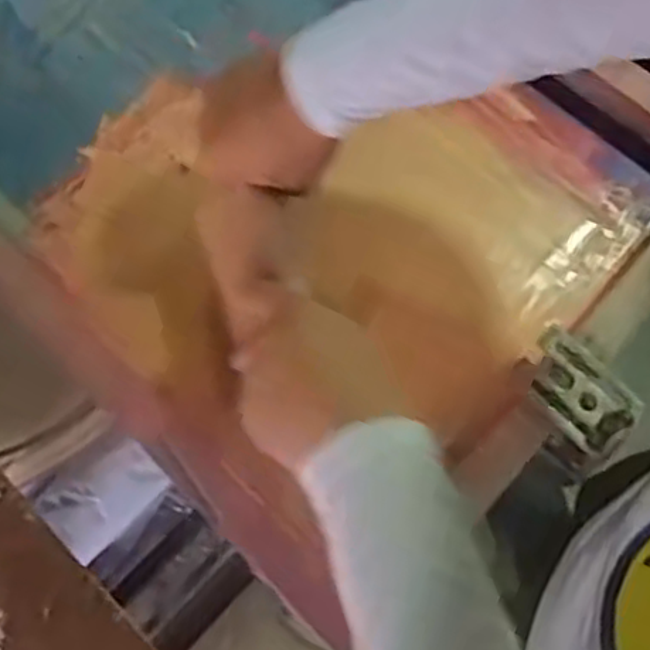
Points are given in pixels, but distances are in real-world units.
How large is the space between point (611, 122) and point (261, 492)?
38.0 cm

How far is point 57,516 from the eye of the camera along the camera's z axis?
1234 millimetres

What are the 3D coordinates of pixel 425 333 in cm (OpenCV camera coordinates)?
(7.3, 0.4, 61.5)

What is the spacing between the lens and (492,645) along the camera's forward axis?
1.261 feet

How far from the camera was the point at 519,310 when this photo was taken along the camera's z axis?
0.625 meters

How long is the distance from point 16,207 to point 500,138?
381 mm

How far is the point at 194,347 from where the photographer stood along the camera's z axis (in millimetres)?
601

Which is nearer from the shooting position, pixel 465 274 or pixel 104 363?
pixel 104 363

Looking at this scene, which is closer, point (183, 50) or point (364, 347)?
point (364, 347)

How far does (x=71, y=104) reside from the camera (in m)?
0.651

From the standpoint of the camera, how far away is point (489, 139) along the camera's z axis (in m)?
0.645

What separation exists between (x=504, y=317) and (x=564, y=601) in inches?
7.60

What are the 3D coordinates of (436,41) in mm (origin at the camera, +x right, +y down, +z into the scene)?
(59, -149, 425)

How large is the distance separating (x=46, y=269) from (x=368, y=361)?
0.255 metres

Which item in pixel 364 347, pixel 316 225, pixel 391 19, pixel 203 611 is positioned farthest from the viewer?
pixel 203 611

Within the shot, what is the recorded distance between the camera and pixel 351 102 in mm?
463

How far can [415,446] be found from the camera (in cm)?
43.5

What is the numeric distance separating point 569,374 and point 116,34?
1.435 feet

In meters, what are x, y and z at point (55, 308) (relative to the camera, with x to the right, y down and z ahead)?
(-0.189, -0.013, 0.579)

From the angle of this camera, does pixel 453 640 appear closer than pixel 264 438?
Yes

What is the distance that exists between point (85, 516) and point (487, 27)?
1040mm

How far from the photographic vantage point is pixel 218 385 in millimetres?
597

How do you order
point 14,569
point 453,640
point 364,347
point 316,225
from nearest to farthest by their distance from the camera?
1. point 453,640
2. point 364,347
3. point 14,569
4. point 316,225
